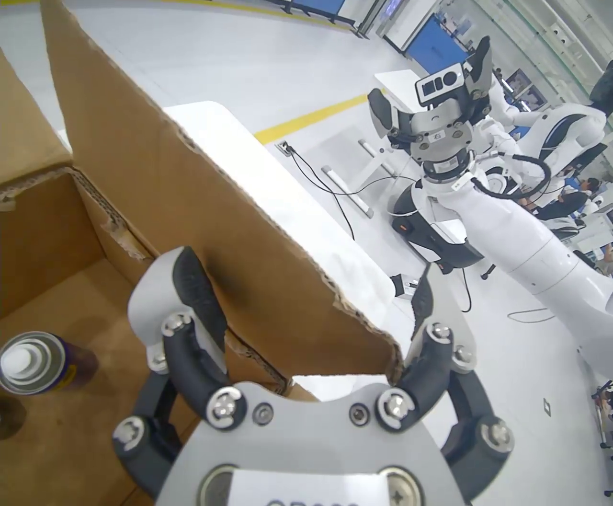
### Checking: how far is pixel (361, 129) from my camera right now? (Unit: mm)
2231

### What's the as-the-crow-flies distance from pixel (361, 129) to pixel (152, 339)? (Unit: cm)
254.7

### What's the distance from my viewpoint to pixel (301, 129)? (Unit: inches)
67.2

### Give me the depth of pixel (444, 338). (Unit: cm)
7.8

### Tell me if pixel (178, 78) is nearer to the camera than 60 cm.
No.

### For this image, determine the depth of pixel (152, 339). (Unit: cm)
7.5

